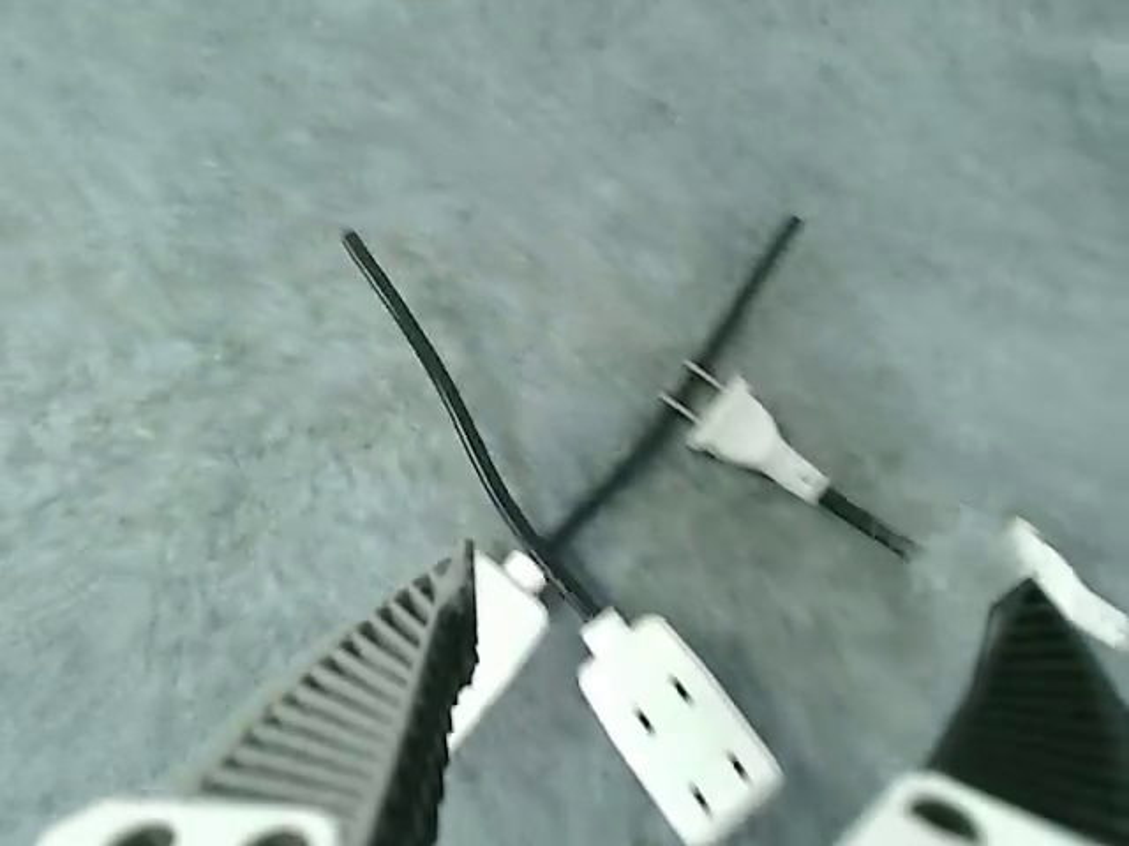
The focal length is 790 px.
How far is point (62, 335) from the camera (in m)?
0.248
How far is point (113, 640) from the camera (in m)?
0.222
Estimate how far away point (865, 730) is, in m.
0.213
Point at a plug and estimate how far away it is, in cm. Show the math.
Pixel: (702, 765)
Edges: (621, 756), (717, 684)
Size in pixels = sqrt((717 - 621)^2 + (756 - 684)^2) = 120 px
Physical size: about 2.9 cm
Depth = focal length * physical size / size in pixels = 790 * 2.9 / 120 = 19.1 cm
